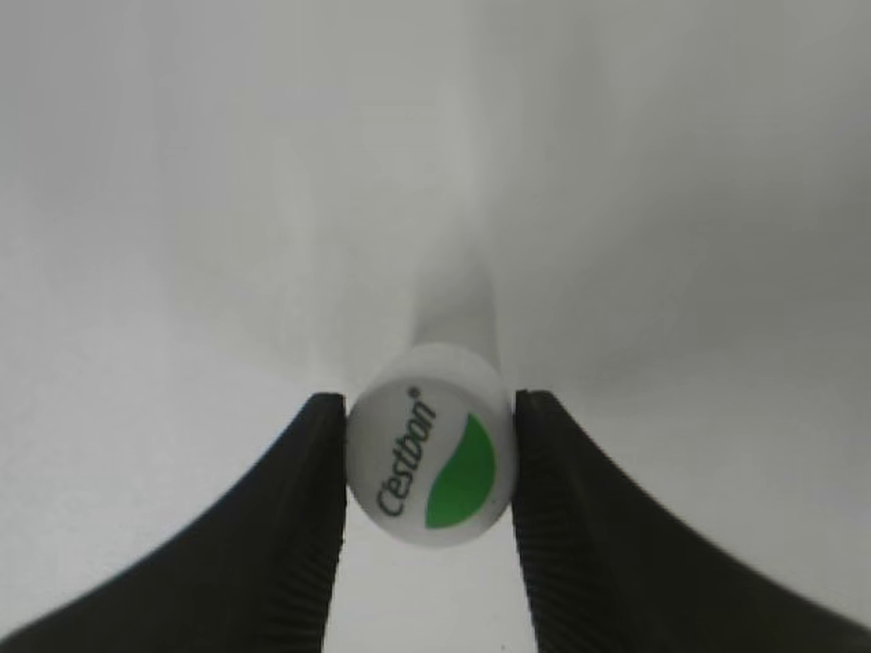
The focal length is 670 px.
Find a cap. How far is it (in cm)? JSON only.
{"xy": [432, 459], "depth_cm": 10.9}
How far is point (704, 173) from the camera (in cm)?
12.2
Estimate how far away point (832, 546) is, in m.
0.132
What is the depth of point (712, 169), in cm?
12.2
